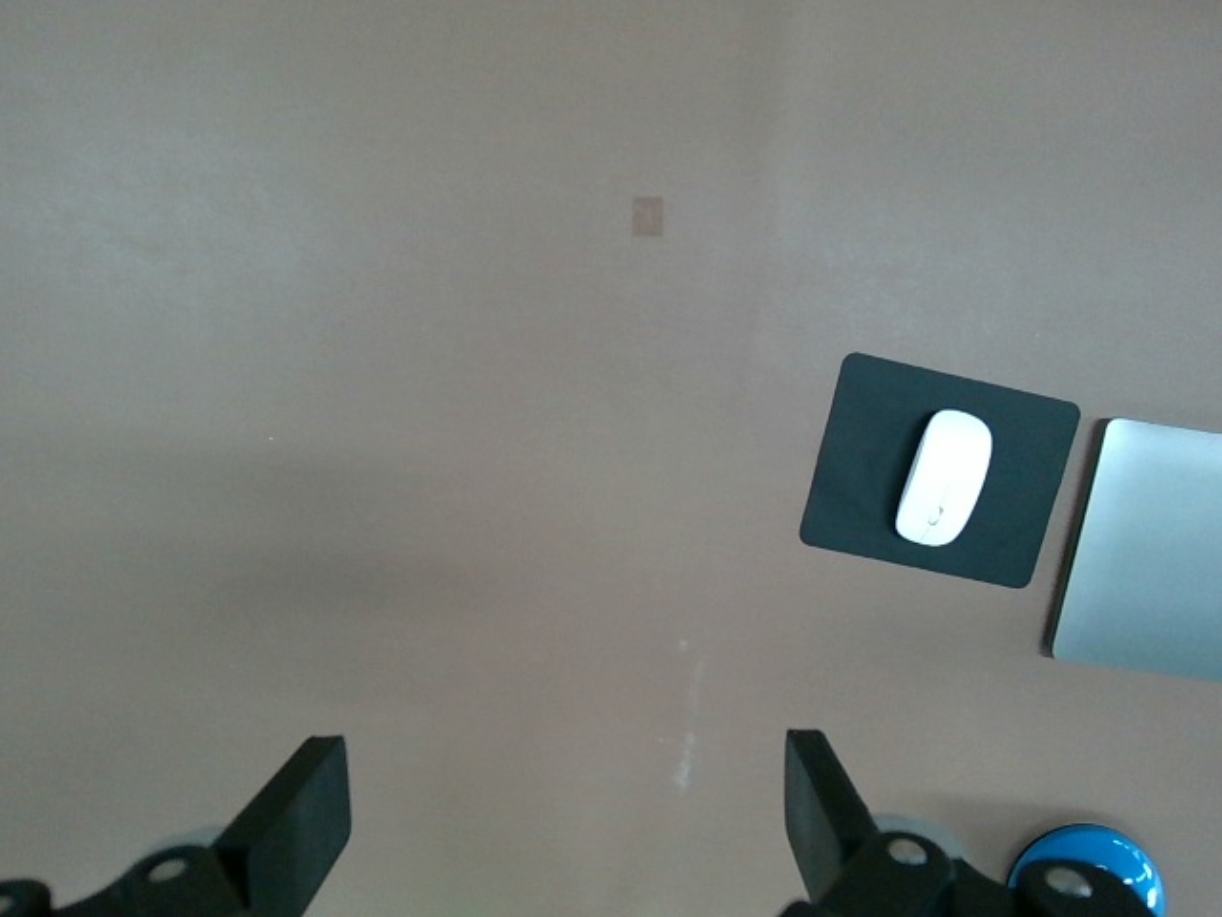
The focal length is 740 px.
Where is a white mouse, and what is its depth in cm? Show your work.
Position in the image: (942, 480)
Edge pixels: (922, 546), (969, 412)
Span in pixels = √((969 - 922)² + (546 - 412)²) = 142 px
True span ≈ 11.4 cm
Depth = focal length · true span / span in pixels = 740 · 11.4 / 142 = 59.4 cm
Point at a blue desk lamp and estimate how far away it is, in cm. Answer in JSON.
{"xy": [1116, 849], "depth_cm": 65.4}
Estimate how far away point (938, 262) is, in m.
0.59
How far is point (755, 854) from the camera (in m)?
0.66
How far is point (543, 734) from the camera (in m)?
0.64
